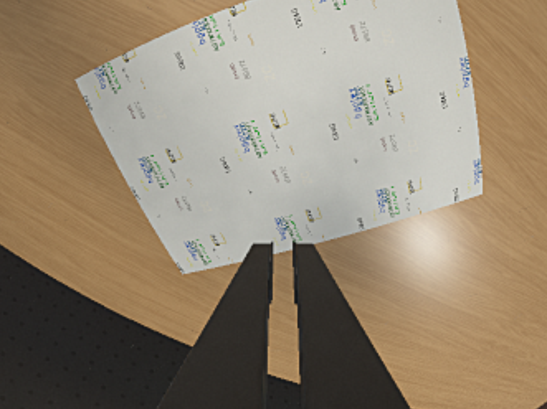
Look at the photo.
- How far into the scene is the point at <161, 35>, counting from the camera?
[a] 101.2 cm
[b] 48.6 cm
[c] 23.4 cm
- c
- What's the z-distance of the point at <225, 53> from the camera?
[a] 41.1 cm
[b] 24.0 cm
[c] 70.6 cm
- b
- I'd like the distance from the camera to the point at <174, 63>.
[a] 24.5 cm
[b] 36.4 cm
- a
